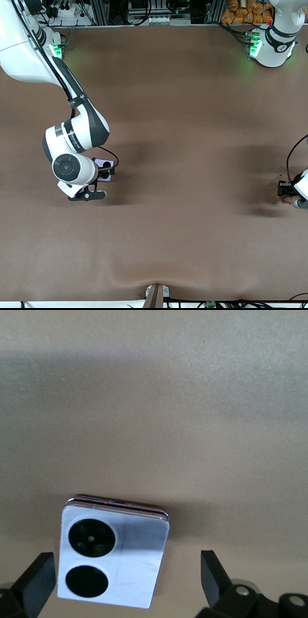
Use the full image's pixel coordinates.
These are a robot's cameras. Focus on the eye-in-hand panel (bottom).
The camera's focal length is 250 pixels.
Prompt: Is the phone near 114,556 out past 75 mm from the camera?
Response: Yes.

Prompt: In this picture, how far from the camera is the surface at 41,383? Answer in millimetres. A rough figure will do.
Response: 148

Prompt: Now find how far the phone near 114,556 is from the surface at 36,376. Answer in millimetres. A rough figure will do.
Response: 129

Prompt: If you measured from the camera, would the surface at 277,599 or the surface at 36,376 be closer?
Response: surface at 36,376

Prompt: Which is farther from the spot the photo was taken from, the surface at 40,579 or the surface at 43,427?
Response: surface at 43,427

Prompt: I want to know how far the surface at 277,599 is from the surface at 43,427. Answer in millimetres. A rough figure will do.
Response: 232

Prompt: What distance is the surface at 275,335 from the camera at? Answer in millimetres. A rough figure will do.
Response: 144

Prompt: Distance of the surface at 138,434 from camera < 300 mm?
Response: Yes.

